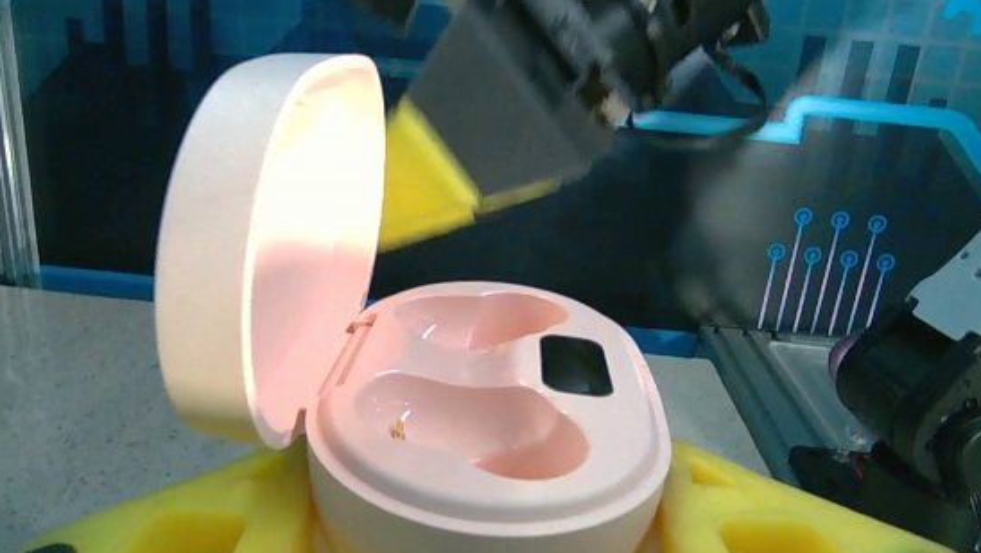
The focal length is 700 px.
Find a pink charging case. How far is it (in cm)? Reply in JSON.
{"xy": [486, 500], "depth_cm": 6.0}
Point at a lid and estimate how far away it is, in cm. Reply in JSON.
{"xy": [248, 288], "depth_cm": 6.3}
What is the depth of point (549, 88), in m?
0.203
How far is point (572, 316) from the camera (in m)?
0.088
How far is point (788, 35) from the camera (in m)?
0.636
